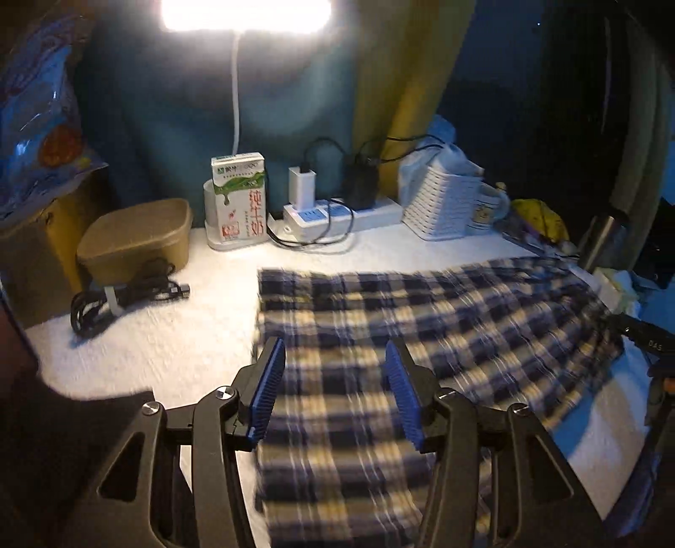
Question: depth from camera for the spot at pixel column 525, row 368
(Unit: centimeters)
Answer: About 19.5 centimeters

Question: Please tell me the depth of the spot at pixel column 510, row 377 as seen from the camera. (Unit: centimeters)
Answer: About 18.9 centimeters

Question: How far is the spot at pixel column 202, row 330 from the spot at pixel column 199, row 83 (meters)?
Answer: About 0.284 meters

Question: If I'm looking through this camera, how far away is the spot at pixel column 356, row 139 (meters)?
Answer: About 0.344 meters

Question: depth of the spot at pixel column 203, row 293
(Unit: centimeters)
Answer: About 26.2 centimeters

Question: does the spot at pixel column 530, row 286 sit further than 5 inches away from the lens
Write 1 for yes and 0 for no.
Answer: 1

